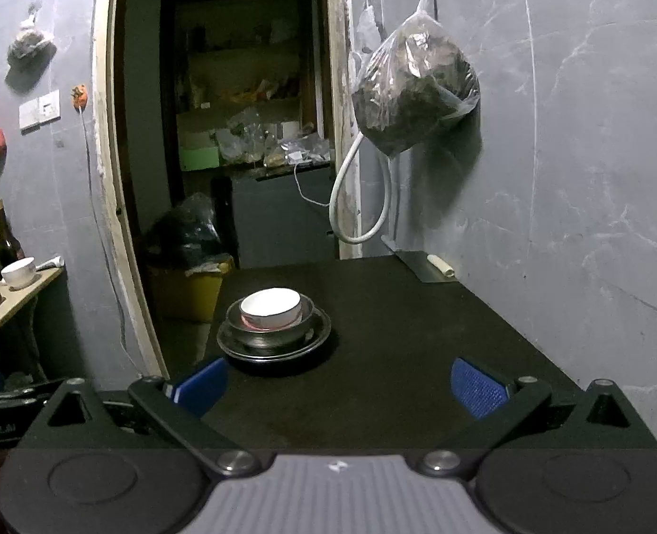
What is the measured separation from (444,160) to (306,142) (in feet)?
3.281

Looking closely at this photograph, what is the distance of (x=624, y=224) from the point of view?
27.5cm

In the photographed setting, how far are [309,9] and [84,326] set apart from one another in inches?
81.22

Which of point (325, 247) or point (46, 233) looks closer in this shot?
point (46, 233)

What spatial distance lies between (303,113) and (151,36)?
1.117 meters

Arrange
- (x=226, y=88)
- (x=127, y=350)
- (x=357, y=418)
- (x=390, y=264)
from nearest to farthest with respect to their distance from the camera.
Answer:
(x=357, y=418) → (x=390, y=264) → (x=127, y=350) → (x=226, y=88)

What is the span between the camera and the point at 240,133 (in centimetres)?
201.9

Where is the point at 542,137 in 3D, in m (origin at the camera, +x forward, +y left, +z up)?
(0.385, -0.284, 0.176)

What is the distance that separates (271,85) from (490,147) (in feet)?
5.944

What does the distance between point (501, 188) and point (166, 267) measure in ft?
5.713

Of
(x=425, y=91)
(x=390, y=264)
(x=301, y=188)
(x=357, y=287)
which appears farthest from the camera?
(x=301, y=188)

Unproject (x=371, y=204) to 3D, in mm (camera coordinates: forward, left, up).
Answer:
(1019, -126, 183)

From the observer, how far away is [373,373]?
429mm

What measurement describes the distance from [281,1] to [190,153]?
1149mm

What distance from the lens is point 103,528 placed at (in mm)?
32

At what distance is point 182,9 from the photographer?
5.431ft

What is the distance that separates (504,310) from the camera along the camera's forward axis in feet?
1.733

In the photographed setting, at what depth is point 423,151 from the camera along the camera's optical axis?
29.80 inches

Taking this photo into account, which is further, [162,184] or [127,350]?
[162,184]

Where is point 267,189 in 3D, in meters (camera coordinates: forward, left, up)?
(1.321, 0.234, 0.297)

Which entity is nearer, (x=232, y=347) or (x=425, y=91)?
(x=232, y=347)

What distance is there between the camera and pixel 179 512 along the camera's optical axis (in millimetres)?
39

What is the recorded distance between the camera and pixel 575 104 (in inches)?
12.20
